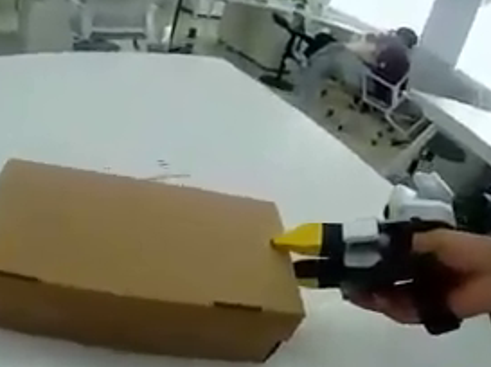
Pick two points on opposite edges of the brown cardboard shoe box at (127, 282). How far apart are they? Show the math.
Physical size ~ 17.3 cm
Edges: (118, 350), (143, 179)
Apparent size = sqrt((143 - 118)**2 + (350 - 179)**2) = 173 px
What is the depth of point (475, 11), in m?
3.50
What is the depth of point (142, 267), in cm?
30.8
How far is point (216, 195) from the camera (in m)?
0.41
